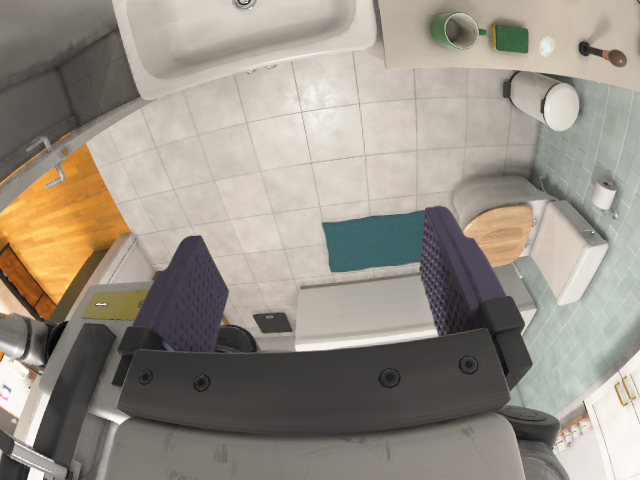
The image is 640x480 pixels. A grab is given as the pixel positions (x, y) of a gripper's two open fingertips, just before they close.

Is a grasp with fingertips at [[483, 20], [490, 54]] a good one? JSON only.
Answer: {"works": false, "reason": "slips"}

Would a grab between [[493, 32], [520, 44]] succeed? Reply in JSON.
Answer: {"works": false, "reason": "too_narrow"}

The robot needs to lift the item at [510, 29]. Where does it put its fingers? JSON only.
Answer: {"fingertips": [[507, 22], [507, 54]]}

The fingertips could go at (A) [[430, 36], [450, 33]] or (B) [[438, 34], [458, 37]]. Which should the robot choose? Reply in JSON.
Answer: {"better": "A", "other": "slips"}

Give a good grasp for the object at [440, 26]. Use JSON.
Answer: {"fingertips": [[442, 47], [443, 9]]}

